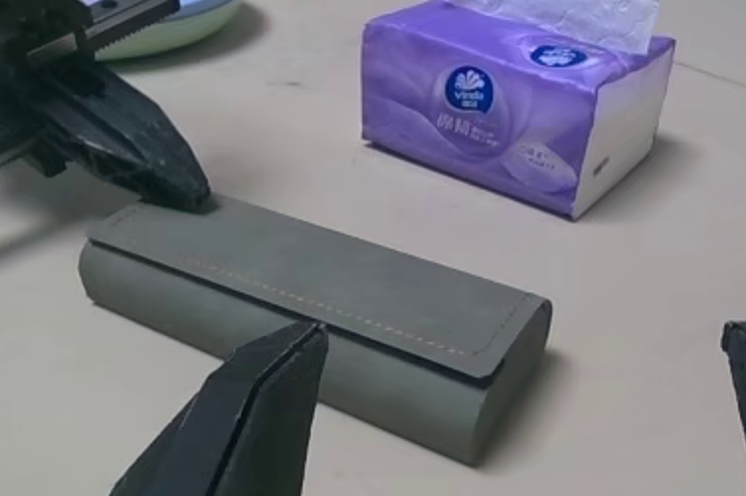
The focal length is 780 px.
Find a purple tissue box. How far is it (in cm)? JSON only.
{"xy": [517, 101], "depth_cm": 32.7}
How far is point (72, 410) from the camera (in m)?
0.229
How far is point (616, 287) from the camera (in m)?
0.301
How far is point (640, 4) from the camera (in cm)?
33.1
